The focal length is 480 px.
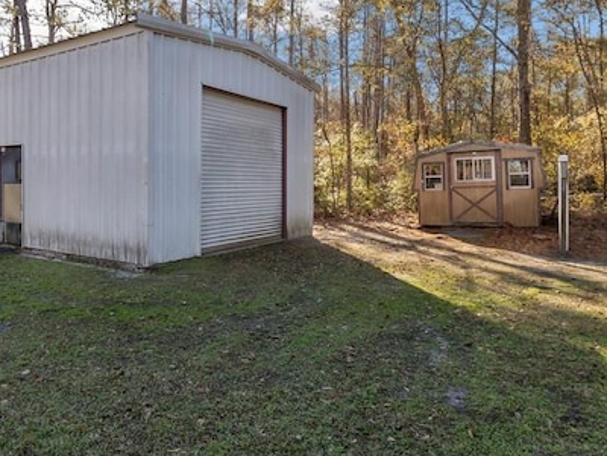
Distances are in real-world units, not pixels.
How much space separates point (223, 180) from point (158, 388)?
4748mm

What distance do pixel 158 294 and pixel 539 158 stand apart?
7.62 metres

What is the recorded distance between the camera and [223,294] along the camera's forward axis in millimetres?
5002

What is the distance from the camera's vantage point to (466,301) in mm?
4874

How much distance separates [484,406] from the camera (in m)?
2.67

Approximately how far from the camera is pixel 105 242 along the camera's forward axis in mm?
6200

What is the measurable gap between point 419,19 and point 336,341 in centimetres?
1259

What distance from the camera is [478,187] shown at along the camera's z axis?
32.4 feet

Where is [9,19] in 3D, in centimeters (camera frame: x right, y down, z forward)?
(-1005, -716, 1525)

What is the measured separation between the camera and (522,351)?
353cm

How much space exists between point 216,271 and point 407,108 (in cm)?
1299

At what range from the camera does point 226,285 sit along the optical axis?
539 centimetres

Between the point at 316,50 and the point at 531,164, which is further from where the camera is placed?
the point at 316,50

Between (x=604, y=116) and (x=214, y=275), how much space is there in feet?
37.2

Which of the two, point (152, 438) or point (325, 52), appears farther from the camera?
point (325, 52)

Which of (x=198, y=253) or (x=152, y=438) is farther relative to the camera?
(x=198, y=253)

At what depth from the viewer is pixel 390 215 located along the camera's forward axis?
1288 centimetres

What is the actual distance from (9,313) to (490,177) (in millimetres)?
8601

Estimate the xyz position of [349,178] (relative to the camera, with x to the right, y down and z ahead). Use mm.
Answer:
(1173, -1310, 12988)

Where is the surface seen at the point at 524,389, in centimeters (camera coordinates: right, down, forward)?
(122, 91, 291)

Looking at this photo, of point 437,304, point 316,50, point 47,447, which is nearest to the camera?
point 47,447

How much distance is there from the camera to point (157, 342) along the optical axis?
3.54 m

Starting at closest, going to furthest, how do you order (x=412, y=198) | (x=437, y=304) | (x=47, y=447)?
(x=47, y=447) → (x=437, y=304) → (x=412, y=198)
